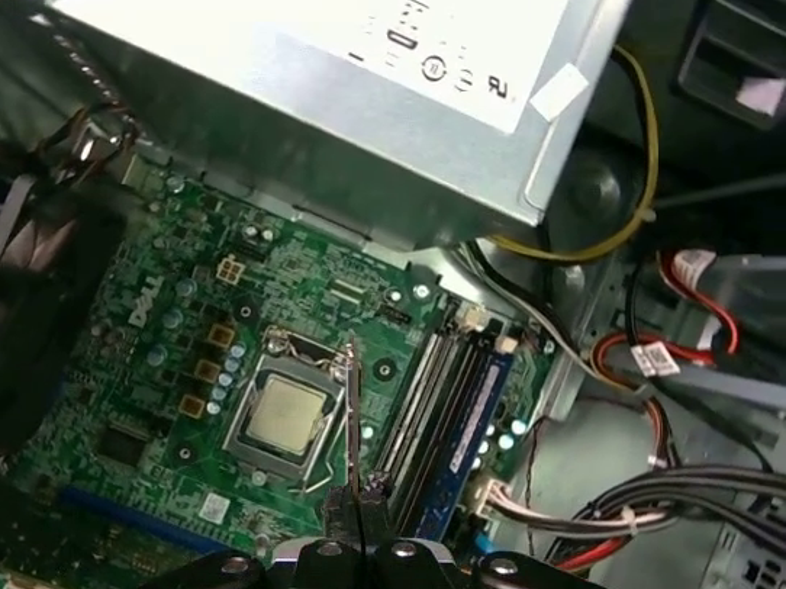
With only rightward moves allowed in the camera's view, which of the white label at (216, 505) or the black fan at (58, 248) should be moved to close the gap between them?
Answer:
the black fan
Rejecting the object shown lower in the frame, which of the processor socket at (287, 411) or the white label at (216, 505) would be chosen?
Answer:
the processor socket
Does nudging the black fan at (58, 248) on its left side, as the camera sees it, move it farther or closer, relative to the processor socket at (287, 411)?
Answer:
closer
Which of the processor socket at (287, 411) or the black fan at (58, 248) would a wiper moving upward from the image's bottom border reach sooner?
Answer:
the processor socket
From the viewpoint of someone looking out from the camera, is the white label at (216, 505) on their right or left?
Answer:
left
